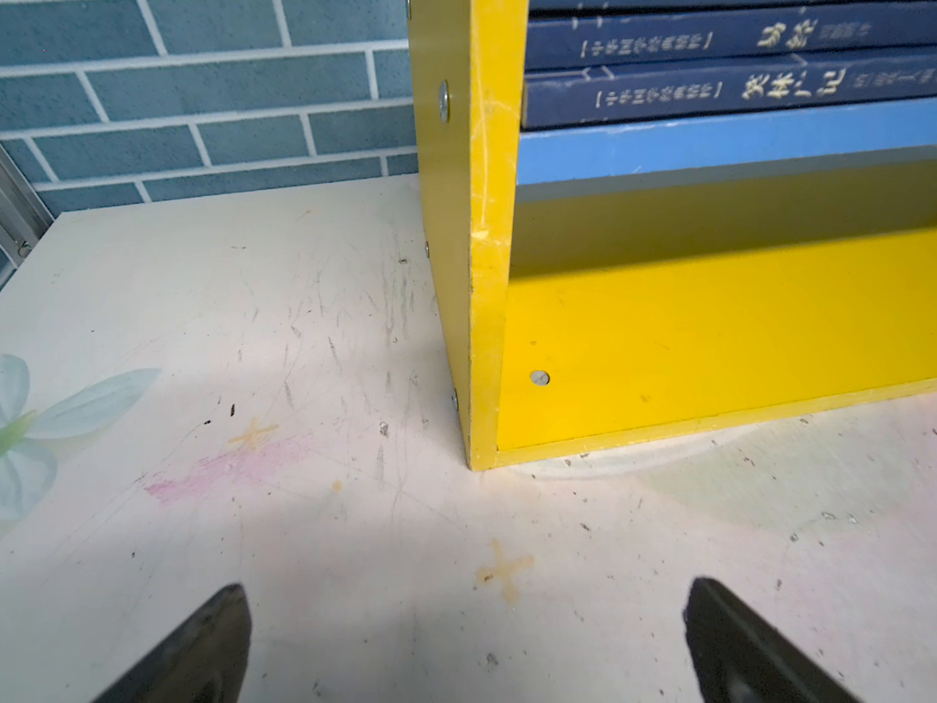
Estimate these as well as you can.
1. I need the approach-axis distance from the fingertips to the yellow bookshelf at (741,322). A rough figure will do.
Around 17 cm forward.
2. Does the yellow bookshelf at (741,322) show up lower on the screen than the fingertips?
No.
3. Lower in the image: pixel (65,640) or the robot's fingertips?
Pixel (65,640) is lower in the image.
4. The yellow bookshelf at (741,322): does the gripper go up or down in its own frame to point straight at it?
Shift down.
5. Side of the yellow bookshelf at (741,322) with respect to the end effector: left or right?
Pretty sure it's right.
